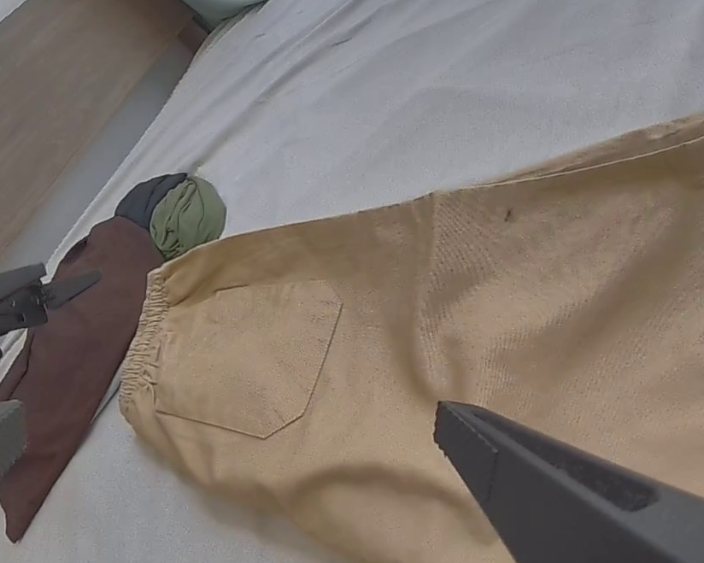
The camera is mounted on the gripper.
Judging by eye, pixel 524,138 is 32.8 centimetres from the camera.
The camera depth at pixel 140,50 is 107.2 centimetres.
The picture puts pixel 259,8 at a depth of 107.7 centimetres.
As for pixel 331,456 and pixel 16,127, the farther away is pixel 16,127.
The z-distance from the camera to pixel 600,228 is 24.5 centimetres.
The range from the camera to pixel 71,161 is 90.6 centimetres.
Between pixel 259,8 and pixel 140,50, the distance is 37.9 centimetres.
